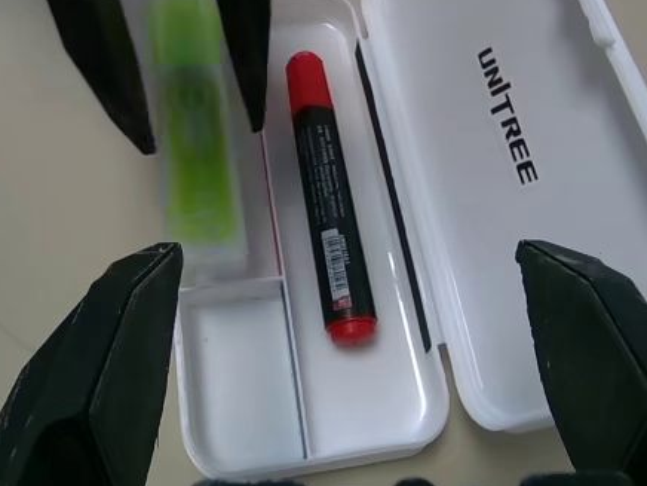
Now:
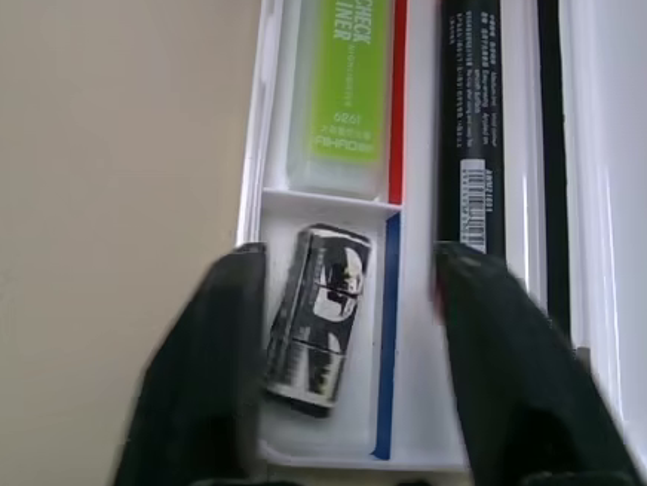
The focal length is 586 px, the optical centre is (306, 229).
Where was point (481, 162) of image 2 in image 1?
[335, 230]
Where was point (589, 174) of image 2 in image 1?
[427, 216]
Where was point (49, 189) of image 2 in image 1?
[38, 326]
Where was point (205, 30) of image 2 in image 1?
[128, 190]
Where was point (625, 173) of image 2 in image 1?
[447, 208]
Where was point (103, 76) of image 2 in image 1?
[63, 240]
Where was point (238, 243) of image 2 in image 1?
[176, 330]
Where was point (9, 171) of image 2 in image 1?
[9, 320]
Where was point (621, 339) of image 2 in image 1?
[472, 329]
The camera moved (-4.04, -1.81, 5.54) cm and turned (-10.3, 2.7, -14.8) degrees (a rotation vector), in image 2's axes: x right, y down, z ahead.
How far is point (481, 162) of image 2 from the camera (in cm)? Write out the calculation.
In image 1: (335, 230)
Lens distortion: small
With the camera's turn undone = (335, 230) rotated by (10.3, -2.7, 14.8) degrees = (320, 129)
Disparity in x = 320 - 481 = -161 px
Pixels from centre = 320 - 306 = 14 px
Depth = (focal length · move right - pixels from centre · move ahead) / disparity = (586 · (-4.04) - 14 · 5.54) / (-161) = (-2367.44 - 77.56) / (-161) = -2445 / (-161) = 15.2 cm
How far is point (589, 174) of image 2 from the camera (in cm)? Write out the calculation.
In image 1: (427, 216)
Lens distortion: small
With the camera's turn undone = (427, 216) rotated by (10.3, -2.7, 14.8) degrees = (413, 139)
Disparity in x = 413 - 589 = -176 px
Pixels from centre = 413 - 306 = 107 px
Depth = (focal length · move right - pixels from centre · move ahead) / disparity = (586 · (-4.04) - 107 · 5.54) / (-176) = (-2367.44 - 592.78) / (-176) = -2960.22 / (-176) = 16.8 cm
